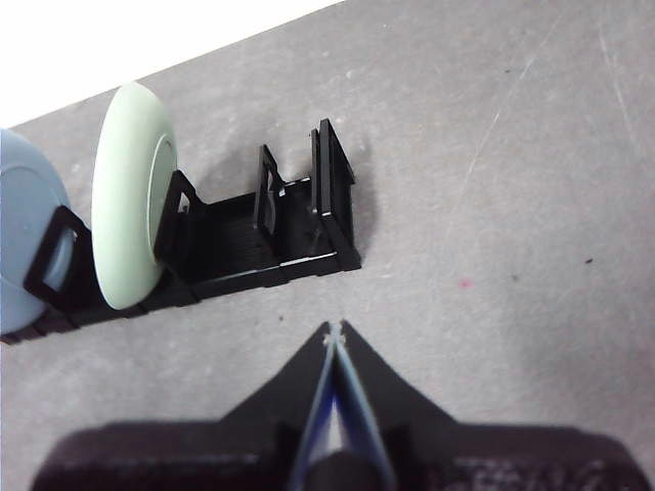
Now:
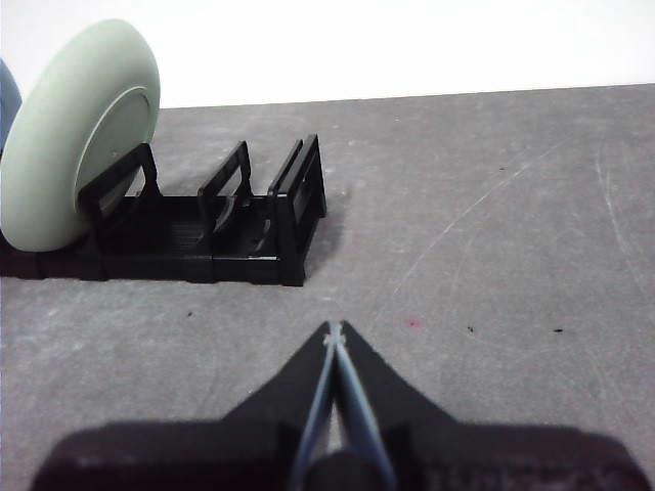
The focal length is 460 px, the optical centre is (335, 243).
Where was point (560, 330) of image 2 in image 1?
[590, 261]
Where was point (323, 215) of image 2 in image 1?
[353, 182]
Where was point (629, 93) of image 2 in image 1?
out of view
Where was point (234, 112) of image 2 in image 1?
[218, 60]
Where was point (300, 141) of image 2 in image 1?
[315, 131]
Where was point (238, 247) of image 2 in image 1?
[293, 238]
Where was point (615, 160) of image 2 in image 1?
[619, 27]
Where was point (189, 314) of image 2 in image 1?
[281, 319]
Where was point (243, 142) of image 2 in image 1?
[263, 145]
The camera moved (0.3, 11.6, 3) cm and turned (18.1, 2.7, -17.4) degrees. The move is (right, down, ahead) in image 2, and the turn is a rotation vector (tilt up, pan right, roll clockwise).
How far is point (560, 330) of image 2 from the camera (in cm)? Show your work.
Same point in image 1: (590, 261)
Lens distortion: small
With the camera's turn undone = (590, 261) rotated by (-18.1, -2.7, 17.4) degrees = (543, 489)
Disparity in y = 489 - 330 = 159 px
Pixels from centre = 489 - 243 = 246 px
Depth = (focal length · move down - pixels from centre · move ahead) / disparity = (460 · 11.6 - 246 · 3) / 159 = (5336 - 738) / 159 = 4598 / 159 = 28.9 cm
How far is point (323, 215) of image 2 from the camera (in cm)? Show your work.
Same point in image 1: (353, 182)
Lens distortion: small
With the camera's turn undone = (353, 182) rotated by (-18.1, -2.7, 17.4) degrees = (327, 331)
Disparity in y = 331 - 215 = 116 px
Pixels from centre = 331 - 243 = 88 px
Depth = (focal length · move down - pixels from centre · move ahead) / disparity = (460 · 11.6 - 88 · 3) / 116 = (5336 - 264) / 116 = 5072 / 116 = 43.7 cm
